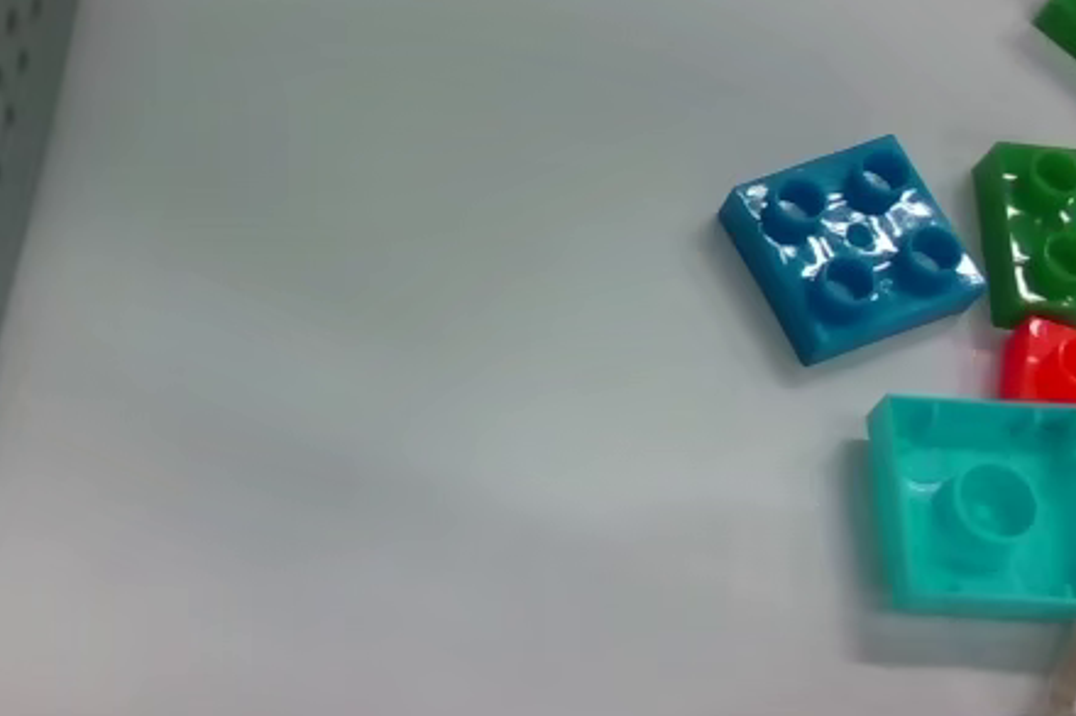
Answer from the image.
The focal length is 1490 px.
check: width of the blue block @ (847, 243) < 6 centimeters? yep
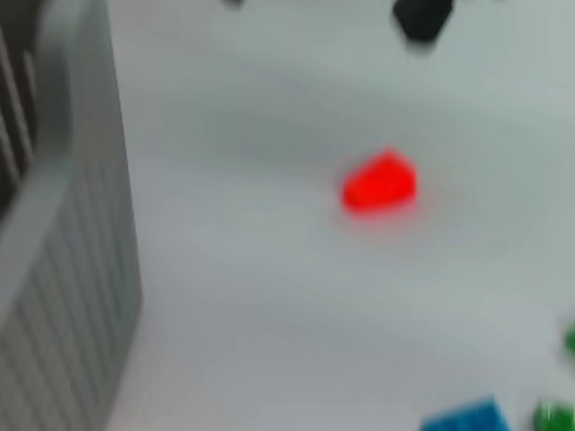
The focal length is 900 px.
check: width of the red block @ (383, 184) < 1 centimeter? nope
